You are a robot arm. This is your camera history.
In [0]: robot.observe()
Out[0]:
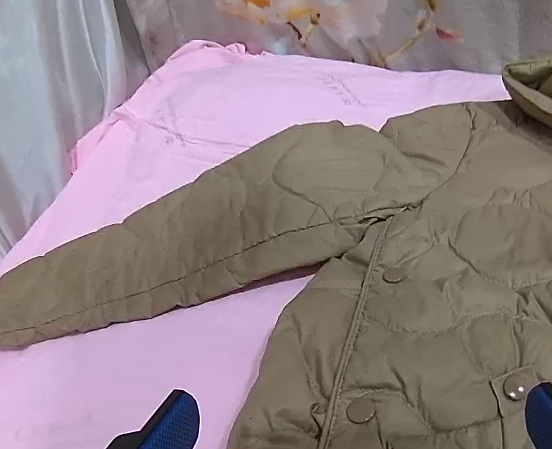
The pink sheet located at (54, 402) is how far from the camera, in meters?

0.240

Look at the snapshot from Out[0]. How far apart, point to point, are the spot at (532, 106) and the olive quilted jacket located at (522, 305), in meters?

0.237

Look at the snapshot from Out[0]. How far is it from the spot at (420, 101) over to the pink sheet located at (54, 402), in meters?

0.488

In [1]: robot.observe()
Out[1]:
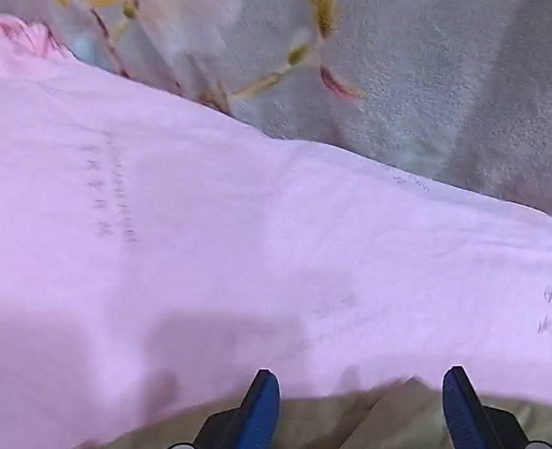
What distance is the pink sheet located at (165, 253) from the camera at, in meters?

0.251

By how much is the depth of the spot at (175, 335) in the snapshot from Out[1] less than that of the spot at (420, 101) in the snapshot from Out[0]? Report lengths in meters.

0.229

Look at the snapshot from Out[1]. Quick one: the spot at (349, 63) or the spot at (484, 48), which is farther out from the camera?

spot at (349, 63)

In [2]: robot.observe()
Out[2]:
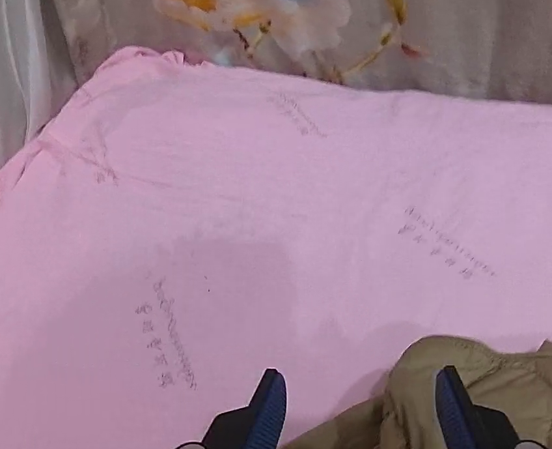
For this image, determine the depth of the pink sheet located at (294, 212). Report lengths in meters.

0.343

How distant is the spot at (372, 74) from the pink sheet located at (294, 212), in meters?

0.277

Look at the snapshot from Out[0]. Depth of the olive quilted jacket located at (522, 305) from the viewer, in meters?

0.177

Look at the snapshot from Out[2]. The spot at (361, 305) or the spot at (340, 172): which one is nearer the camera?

spot at (361, 305)

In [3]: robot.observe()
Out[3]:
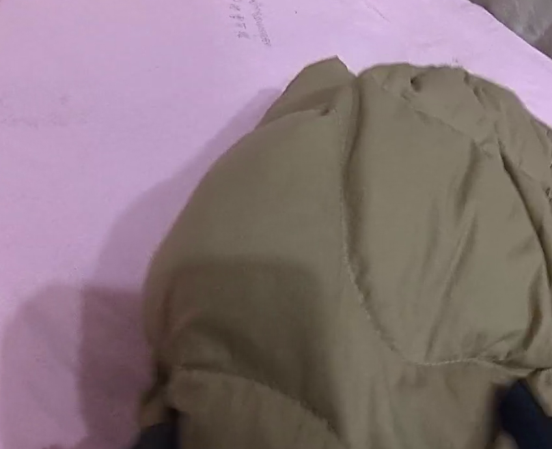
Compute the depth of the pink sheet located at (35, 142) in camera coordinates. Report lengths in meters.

0.186

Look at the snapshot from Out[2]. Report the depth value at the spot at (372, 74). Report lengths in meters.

0.506

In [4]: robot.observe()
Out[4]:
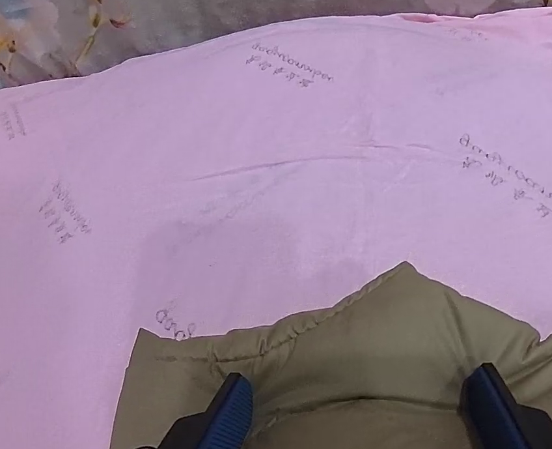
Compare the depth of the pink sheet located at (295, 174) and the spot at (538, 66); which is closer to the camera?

pink sheet located at (295, 174)

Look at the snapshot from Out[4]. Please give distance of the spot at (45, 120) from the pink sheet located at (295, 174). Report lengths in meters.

0.344

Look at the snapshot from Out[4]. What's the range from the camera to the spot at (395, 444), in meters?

0.099

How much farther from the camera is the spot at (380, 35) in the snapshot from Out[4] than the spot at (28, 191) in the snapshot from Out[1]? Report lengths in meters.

0.120

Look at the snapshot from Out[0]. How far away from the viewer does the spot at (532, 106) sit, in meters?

0.311

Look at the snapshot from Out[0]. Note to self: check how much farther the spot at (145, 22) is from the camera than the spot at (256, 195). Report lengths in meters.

0.251

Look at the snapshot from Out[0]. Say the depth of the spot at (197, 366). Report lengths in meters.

0.241

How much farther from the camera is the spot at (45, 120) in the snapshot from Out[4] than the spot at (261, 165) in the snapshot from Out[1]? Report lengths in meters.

0.100

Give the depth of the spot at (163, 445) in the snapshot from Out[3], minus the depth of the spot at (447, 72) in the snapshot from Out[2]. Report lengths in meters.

-0.380

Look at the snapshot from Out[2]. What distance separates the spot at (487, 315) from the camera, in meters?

0.250

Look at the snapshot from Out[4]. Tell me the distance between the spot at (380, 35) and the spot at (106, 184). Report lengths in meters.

0.293

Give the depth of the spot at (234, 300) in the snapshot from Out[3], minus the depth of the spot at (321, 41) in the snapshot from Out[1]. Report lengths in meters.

-0.170

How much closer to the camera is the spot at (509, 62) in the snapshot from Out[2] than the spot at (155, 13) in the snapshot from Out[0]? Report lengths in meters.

0.161

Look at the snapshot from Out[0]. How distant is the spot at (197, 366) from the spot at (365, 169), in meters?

0.197

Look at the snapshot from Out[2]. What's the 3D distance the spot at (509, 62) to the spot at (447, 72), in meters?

0.085

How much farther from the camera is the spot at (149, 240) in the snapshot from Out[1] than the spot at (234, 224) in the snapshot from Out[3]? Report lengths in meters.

0.145

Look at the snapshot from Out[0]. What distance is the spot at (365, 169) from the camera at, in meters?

0.316

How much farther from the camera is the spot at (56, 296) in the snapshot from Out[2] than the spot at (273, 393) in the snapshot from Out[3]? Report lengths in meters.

0.216

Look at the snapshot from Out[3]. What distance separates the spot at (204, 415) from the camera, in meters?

0.092

